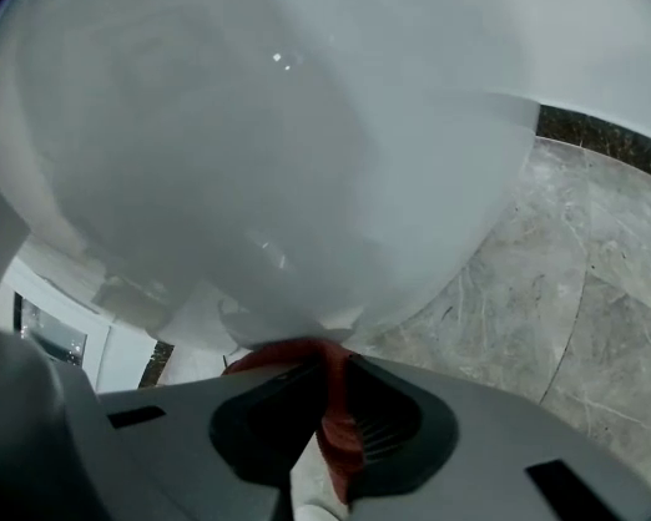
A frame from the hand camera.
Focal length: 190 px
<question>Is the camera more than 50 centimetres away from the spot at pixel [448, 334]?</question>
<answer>no</answer>
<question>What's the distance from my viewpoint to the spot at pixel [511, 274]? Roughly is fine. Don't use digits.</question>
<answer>twenty-two centimetres</answer>
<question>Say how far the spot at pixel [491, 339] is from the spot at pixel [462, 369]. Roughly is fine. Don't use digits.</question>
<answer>six centimetres</answer>
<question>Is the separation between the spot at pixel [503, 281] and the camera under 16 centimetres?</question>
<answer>no</answer>
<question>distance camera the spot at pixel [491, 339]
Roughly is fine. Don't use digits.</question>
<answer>twenty centimetres</answer>
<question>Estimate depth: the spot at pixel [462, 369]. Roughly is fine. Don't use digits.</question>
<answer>twenty centimetres</answer>
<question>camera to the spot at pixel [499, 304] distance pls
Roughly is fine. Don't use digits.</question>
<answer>twenty-one centimetres</answer>
